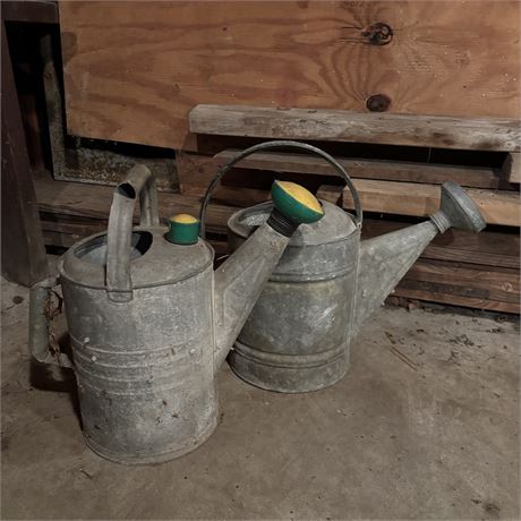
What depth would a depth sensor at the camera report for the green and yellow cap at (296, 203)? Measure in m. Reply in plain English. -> The photo places the green and yellow cap at (296, 203) at a depth of 1.28 meters.
